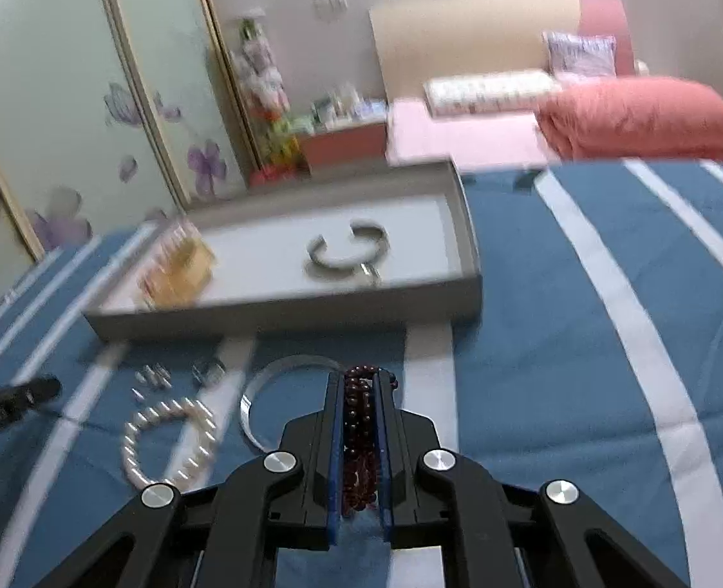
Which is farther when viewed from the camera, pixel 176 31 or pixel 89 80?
pixel 176 31

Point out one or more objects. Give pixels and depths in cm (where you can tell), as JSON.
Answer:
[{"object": "pearl bracelet", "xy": [170, 443]}, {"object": "dark red bead necklace", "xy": [358, 433]}, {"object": "pink pillow", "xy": [643, 118], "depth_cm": 83.5}]

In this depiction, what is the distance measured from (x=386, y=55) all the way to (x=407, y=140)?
74.7cm

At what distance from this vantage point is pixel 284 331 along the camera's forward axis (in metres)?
0.266

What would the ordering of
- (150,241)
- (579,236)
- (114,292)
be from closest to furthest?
1. (579,236)
2. (114,292)
3. (150,241)

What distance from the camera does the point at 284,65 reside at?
6.519 ft

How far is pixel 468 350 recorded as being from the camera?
22.4 cm

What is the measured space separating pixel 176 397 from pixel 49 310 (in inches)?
12.69

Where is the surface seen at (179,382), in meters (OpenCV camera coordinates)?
(-0.127, 0.062, 0.252)

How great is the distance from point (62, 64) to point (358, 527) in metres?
1.539

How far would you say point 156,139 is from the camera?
1.437m

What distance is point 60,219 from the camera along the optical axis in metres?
0.969

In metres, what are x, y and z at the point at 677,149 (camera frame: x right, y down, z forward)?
(0.929, -0.417, 0.832)

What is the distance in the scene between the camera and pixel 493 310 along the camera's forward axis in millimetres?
244

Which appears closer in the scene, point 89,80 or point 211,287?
point 211,287

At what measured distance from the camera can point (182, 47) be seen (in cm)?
156.5

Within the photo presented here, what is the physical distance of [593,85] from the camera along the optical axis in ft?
3.341

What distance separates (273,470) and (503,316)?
0.652 feet
